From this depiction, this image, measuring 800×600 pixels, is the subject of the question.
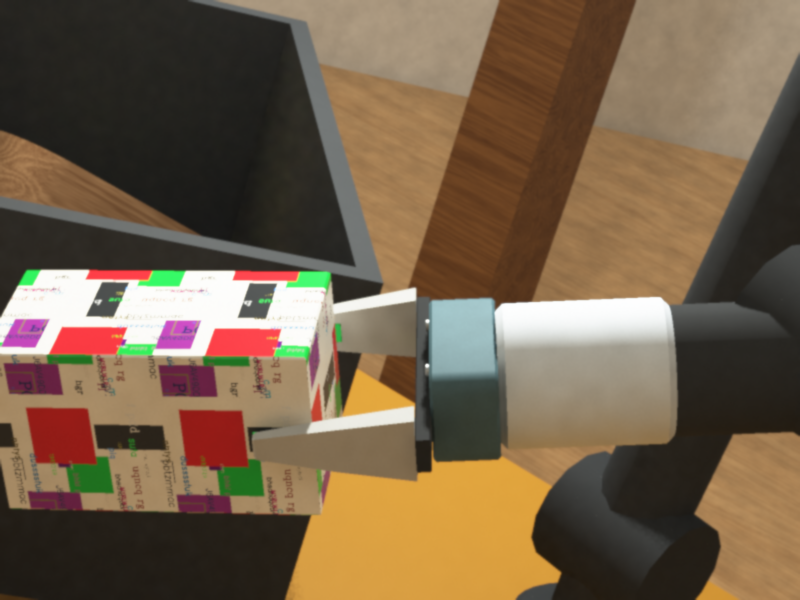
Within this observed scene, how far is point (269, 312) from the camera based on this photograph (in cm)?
78.6

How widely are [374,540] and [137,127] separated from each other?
0.345 m

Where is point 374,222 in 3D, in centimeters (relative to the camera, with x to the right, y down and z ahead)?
(-4.7, -14.4, 368.6)

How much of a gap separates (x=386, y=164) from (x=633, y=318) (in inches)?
126.23

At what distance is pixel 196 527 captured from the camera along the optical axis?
104.4 centimetres

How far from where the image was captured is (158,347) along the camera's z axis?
2.520 feet

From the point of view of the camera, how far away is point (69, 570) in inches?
41.17

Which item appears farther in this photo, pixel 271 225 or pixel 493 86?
pixel 493 86

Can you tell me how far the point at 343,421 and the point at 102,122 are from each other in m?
0.630

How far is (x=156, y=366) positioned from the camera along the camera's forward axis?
0.765 m

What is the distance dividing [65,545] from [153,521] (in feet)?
0.157

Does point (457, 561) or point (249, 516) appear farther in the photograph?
point (457, 561)

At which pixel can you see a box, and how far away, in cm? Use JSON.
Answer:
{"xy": [164, 389], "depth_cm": 77.0}

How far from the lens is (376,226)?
12.045 feet

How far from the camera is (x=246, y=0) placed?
14.222 ft

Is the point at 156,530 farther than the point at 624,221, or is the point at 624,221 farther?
the point at 624,221

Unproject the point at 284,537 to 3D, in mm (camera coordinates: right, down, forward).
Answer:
(-62, 127, 1055)

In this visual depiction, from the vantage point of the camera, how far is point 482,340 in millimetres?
791
